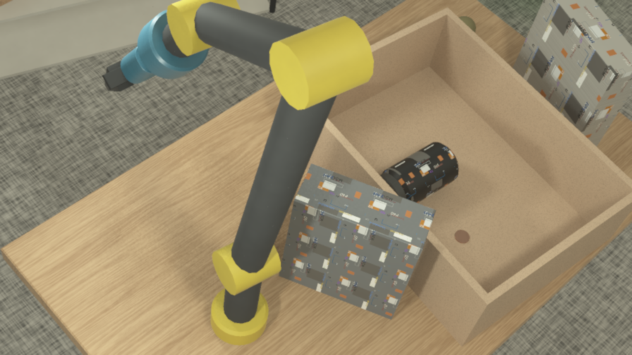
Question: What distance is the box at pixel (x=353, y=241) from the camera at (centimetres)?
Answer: 109

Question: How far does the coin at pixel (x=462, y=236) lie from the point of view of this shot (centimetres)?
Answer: 128

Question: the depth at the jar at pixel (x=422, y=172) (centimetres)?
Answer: 126

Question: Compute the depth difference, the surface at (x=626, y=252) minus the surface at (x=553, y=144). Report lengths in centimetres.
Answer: 76

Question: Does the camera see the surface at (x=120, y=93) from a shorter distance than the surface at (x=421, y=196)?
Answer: no

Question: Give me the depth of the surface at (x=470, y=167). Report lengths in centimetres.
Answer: 136

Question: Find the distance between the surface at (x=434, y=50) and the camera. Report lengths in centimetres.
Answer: 144

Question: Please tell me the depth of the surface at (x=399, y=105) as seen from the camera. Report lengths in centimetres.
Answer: 141

